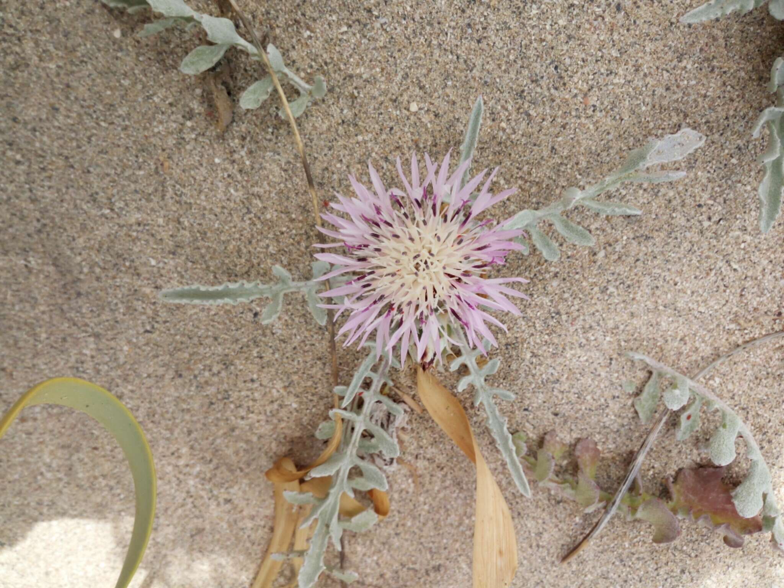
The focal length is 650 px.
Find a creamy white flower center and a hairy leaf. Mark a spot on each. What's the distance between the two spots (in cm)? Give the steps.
Creamy white flower center: pixel (420, 262), depth ≈ 14.1 cm
Hairy leaf: pixel (611, 182), depth ≈ 15.3 cm
Difference in the image plane ≈ 4.9 cm
Depth difference = 15.3 - 14.1 = 1.2 cm
Distance = √(difference in the image plane² + depth difference²) = √(4.9² + 1.2²) = 5.0 cm
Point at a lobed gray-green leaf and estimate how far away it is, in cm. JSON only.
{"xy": [471, 137], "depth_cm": 15.3}
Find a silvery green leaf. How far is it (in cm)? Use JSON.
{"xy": [490, 407], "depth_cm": 16.7}
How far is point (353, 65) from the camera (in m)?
0.164
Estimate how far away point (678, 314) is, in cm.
18.0
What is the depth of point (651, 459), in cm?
18.8
